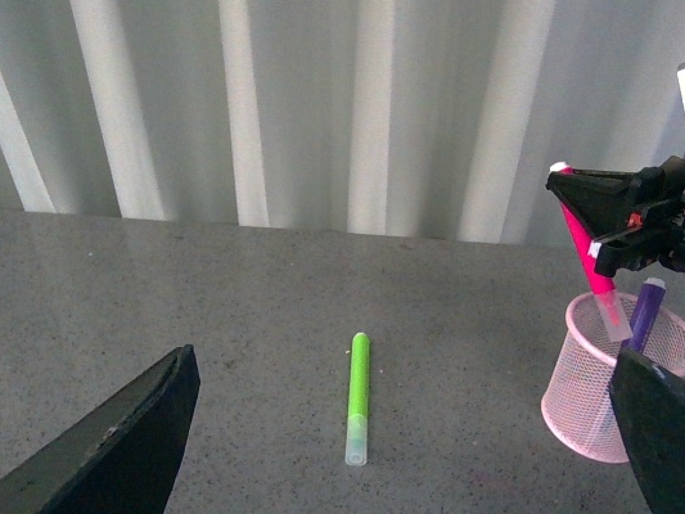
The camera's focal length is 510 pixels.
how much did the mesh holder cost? Can't tell the price of the mesh holder from a photo.
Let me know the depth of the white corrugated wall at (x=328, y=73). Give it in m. around 0.604 meters
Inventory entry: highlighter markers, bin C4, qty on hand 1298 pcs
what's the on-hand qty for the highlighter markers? 1298 pcs
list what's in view A green marker, a pink marker held by a black gripper, a purple marker in a pink mesh holder, a grey tabletop, a pale curtain-like backdrop and dark gripper fingers at the edges.
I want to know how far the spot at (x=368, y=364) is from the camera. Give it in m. around 0.456 meters
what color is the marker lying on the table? bright green
